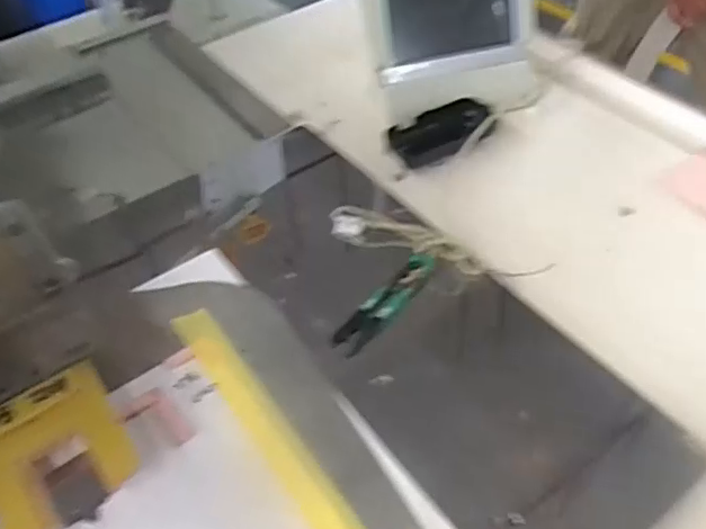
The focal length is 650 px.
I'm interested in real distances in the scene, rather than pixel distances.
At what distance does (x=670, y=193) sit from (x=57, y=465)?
20.21 inches

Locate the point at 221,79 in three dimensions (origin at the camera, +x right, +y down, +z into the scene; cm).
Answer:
(-14.1, -19.9, 70.8)

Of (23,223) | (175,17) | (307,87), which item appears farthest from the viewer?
(175,17)

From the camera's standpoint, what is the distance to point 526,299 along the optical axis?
0.486 meters

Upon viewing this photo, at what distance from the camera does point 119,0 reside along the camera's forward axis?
0.912 m

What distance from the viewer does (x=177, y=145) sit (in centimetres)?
62.0

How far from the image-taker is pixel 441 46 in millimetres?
620

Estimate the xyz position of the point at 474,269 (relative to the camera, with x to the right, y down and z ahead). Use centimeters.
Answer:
(9.2, 0.4, 49.1)

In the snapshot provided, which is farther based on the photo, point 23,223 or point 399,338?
point 399,338

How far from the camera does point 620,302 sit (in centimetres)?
49.2

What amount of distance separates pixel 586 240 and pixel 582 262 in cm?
2.4

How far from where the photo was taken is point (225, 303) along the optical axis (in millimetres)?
493

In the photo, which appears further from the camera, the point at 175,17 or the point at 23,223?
the point at 175,17

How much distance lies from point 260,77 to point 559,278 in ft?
1.256

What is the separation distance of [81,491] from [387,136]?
382 millimetres

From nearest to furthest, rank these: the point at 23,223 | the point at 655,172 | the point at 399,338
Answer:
the point at 23,223 → the point at 399,338 → the point at 655,172

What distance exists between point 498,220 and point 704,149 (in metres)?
0.224

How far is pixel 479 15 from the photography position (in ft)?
2.016

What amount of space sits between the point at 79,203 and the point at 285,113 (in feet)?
0.719

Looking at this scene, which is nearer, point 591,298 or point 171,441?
point 171,441

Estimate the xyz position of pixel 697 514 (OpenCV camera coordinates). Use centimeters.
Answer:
(20.0, 14.6, 37.2)

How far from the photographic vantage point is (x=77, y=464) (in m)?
0.410

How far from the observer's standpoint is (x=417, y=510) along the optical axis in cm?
36.9
